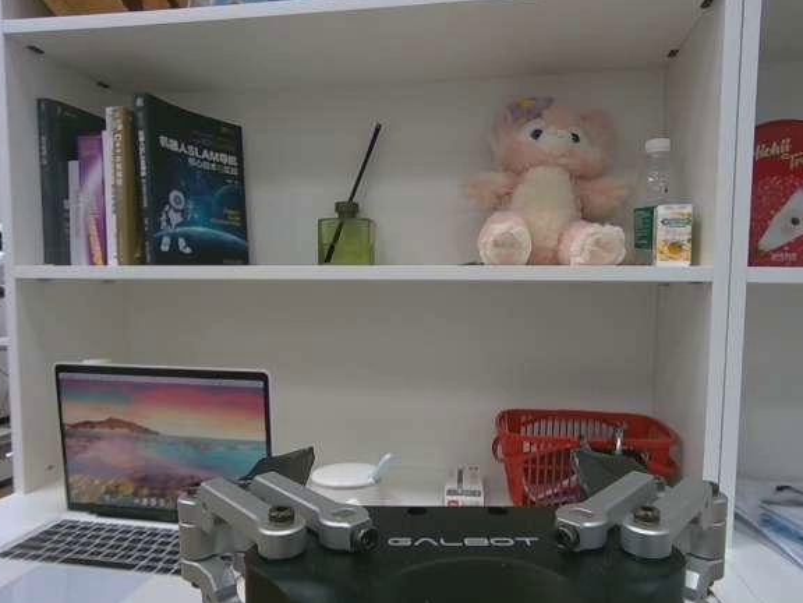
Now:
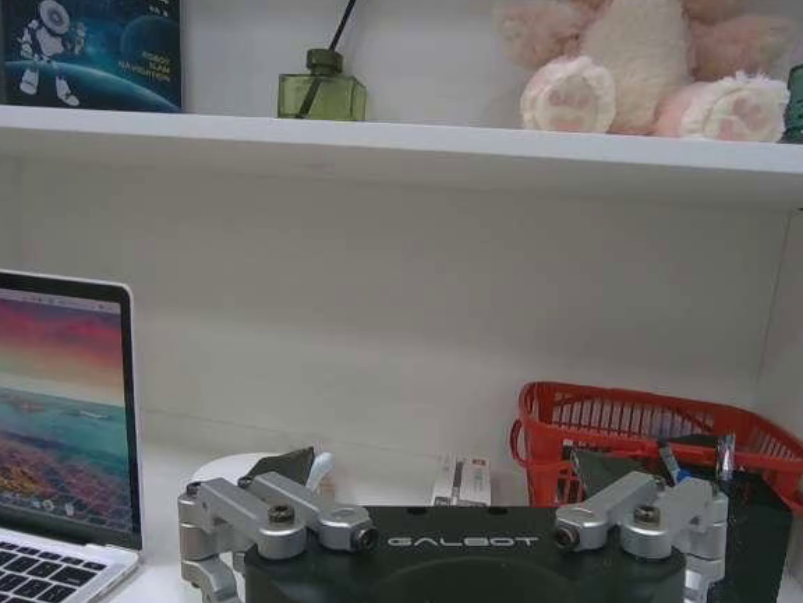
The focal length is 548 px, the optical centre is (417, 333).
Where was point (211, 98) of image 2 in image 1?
[269, 232]
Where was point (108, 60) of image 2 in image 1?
[205, 220]
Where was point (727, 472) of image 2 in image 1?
[618, 450]
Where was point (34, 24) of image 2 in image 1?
[167, 207]
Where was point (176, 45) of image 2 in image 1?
[243, 200]
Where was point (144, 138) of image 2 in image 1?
[253, 279]
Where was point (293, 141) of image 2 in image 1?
[348, 278]
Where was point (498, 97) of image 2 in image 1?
[464, 222]
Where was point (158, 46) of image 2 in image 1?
[232, 204]
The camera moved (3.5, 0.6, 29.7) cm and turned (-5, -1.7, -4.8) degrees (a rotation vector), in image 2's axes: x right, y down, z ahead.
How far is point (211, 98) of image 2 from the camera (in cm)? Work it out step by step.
Same point in image 1: (269, 232)
Lens distortion: small
Without the rotation = (269, 232) rotated by (5, 1.7, 4.8) degrees = (294, 171)
Shift in x = 294 - 211 = 83 px
Pixels from centre = 294 - 417 = -123 px
Depth = (focal length * move right - pixels from centre * move ahead) / shift = (548 * 3.5 - (-123) * 29.7) / 83 = (1918 - (-3653.1)) / 83 = 5571.1 / 83 = 67.1 cm
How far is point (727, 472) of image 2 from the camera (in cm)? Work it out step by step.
Same point in image 1: (618, 450)
Lens distortion: small
Without the rotation = (618, 450) rotated by (5, 1.7, 4.8) degrees = (625, 419)
Shift in x = 625 - 727 = -102 px
Pixels from centre = 625 - 417 = 208 px
Depth = (focal length * move right - pixels from centre * move ahead) / shift = (548 * 3.5 - 208 * 29.7) / (-102) = (1918 - 6177.6) / (-102) = -4259.6 / (-102) = 41.8 cm
